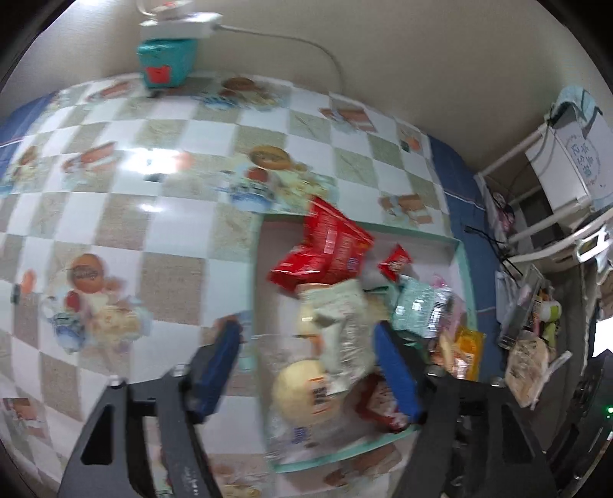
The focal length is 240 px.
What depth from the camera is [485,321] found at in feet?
1.03

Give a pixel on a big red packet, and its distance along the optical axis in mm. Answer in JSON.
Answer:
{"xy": [326, 249], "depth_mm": 198}

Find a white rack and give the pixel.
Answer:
(536, 192)

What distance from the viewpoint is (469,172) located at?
1.479ft

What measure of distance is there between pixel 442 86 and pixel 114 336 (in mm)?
619

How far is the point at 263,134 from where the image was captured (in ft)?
0.88

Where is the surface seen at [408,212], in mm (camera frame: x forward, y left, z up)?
(308, -147, 73)

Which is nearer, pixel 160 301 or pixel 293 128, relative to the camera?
pixel 160 301

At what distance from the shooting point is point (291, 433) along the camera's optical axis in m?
0.14

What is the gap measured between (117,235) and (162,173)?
0.271 feet

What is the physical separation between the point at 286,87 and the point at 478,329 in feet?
1.68

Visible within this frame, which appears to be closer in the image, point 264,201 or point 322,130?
point 264,201

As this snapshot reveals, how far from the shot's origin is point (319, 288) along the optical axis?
188 mm

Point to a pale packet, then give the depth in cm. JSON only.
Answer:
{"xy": [341, 326], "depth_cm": 15.8}

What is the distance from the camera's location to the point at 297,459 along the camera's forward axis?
0.527ft

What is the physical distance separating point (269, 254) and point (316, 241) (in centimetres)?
4.8

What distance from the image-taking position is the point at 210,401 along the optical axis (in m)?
0.07

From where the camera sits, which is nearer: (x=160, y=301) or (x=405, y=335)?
(x=160, y=301)

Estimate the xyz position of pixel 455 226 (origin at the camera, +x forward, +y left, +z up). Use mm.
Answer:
(347, -261, 64)

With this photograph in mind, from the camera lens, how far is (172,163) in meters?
0.22
